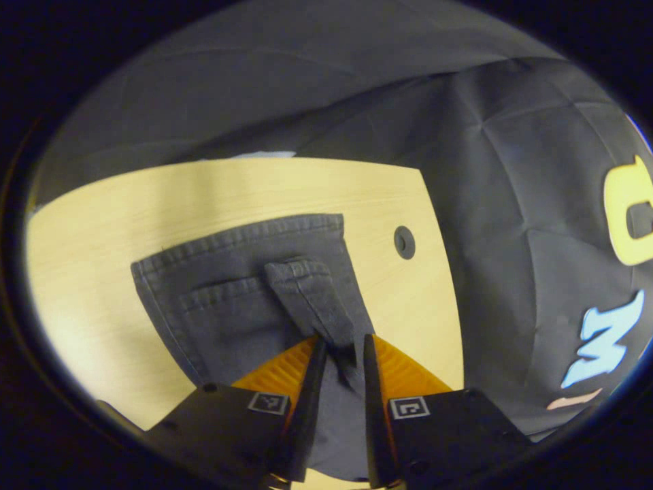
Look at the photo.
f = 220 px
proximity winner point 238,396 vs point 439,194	point 238,396
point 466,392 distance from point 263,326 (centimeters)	16
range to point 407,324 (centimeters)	32
